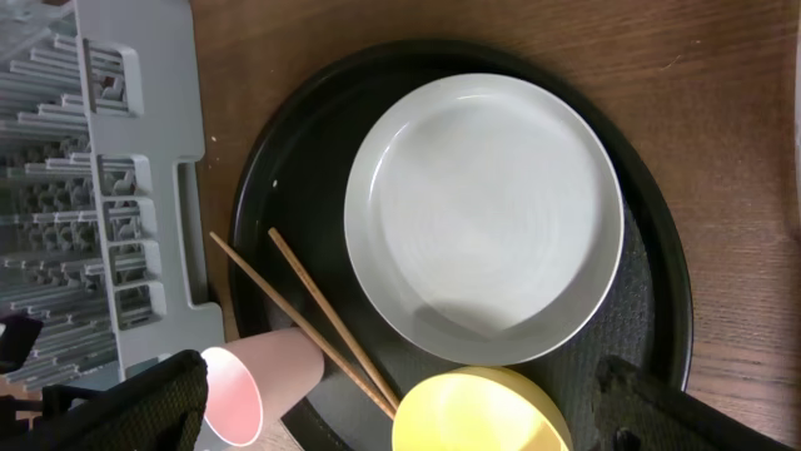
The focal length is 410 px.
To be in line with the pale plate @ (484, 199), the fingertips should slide six centimetres to the right.
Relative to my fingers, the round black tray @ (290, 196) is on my left.
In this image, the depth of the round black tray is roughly thirty-six centimetres.
